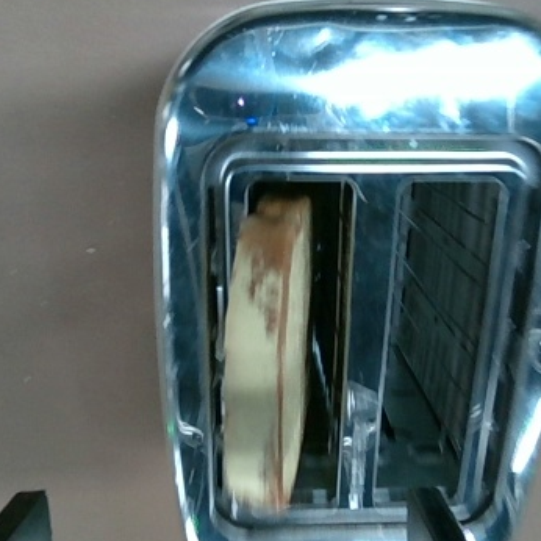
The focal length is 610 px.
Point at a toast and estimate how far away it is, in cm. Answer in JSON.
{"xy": [269, 355], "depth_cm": 18.2}
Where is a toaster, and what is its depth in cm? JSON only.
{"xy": [376, 75], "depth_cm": 18.9}
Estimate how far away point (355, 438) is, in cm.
24.1
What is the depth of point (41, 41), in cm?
35.2
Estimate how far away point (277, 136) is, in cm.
19.5
